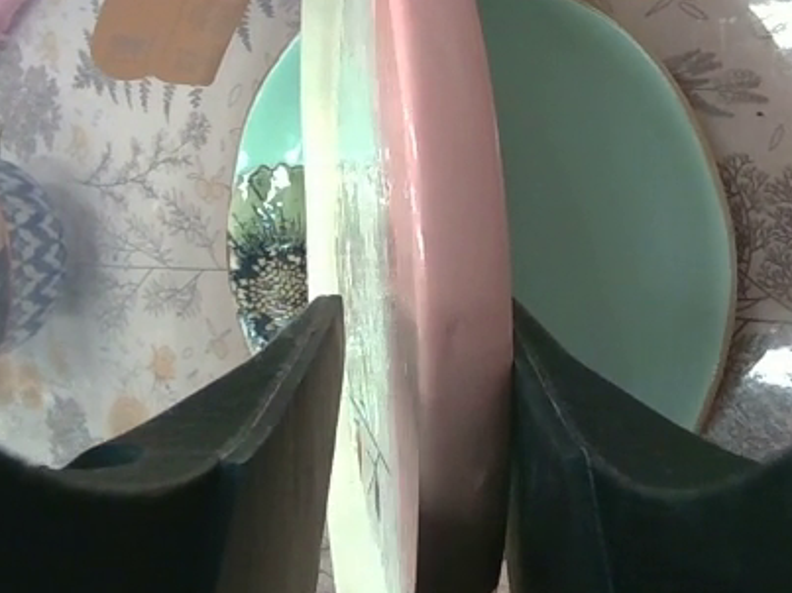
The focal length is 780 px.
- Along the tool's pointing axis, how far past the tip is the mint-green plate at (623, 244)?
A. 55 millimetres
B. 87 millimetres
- A.
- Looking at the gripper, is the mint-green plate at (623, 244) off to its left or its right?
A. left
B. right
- B.
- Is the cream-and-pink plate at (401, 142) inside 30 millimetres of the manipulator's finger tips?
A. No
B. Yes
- A.
